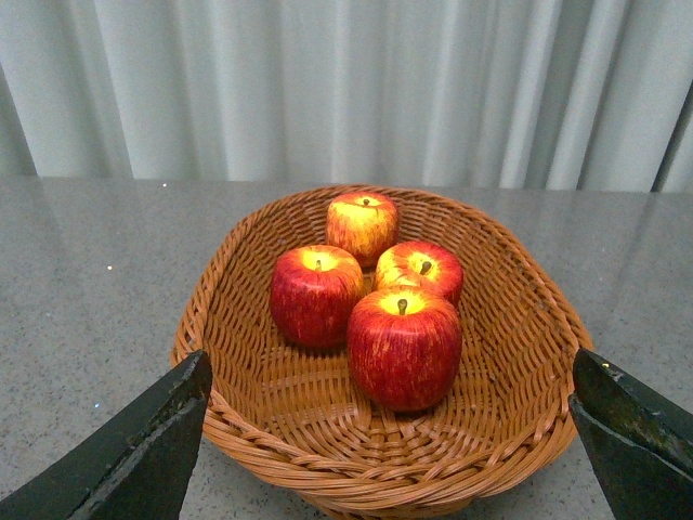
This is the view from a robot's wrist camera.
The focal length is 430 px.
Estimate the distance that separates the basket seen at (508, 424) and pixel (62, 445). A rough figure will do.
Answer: 26 centimetres
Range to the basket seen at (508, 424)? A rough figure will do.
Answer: 25 centimetres
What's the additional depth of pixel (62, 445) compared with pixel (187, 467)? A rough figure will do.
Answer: 17 centimetres
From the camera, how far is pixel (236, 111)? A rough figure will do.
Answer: 62 centimetres
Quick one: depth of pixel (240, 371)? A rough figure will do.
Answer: 27 centimetres
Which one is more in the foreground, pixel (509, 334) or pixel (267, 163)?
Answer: Pixel (509, 334)
